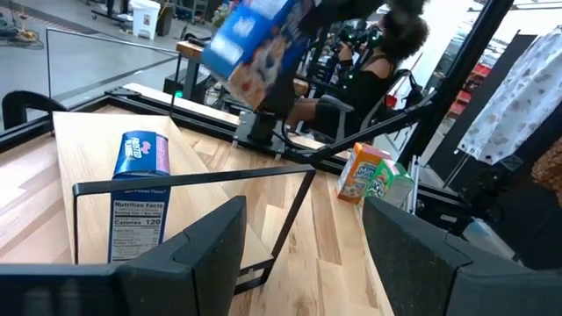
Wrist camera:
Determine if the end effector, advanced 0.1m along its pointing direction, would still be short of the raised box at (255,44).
Yes

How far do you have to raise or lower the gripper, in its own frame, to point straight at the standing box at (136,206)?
It's 0.056m down.

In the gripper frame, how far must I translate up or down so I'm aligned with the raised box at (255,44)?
Nudge it 0.067m up.

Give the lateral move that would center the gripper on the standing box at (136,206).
Probably 0.126m to the left.

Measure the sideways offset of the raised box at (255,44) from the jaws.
I'd say 0.038m to the left.

